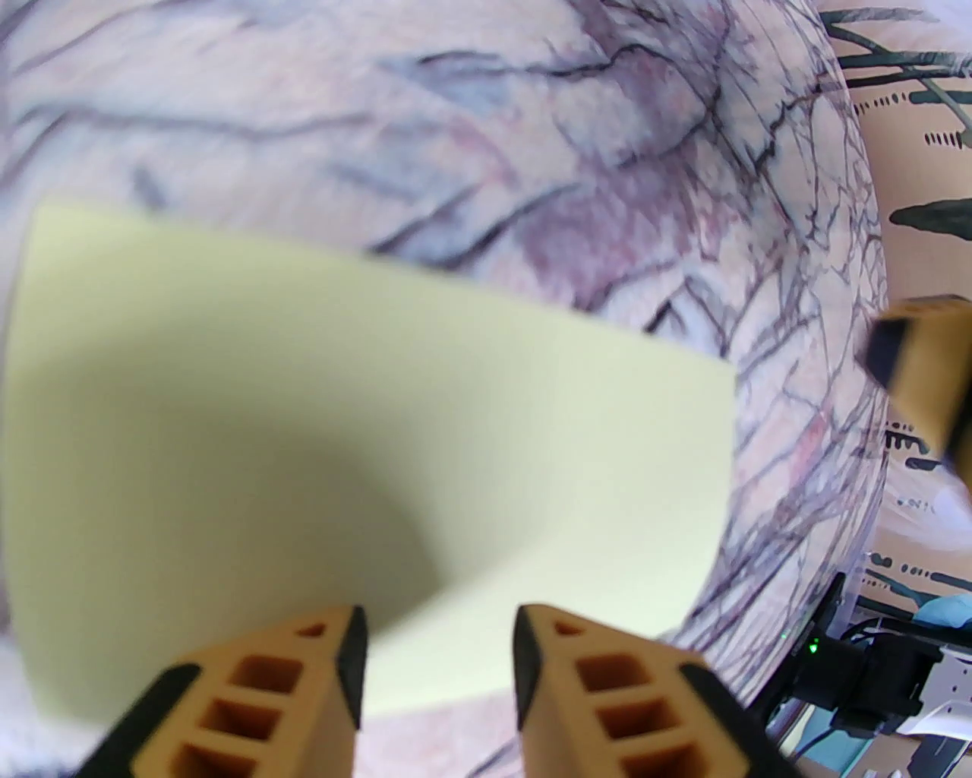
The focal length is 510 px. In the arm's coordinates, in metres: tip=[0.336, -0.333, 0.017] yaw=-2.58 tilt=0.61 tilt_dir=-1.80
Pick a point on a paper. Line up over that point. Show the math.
Paper: at (247, 433)
Going straight down, the gripper lands at: (395, 591)
Gap right in the image ≈ -0.028 m
Gap up in the image ≈ 0.036 m
Image right, in the arm's axes = (cos(yaw), sin(yaw)) = (cos(-2.58), sin(-2.58)) = (-0.846, -0.533)
Image up, in the arm's axes = (-sin(yaw), cos(yaw)) = (0.533, -0.846)
Move = gap right × image right + gap up × image up = -0.028 × (-0.846, -0.533) + 0.036 × (0.533, -0.846) = (0.043, -0.016) m
Goal = tip + move = (0.336, -0.333) + (0.043, -0.016) = (0.379, -0.349) m
Length of the move = √(0.043² + (-0.016)²) = 0.046 m
Lined up before the move (within 0.02 m)? 0.046 ≥ 0.02, so no
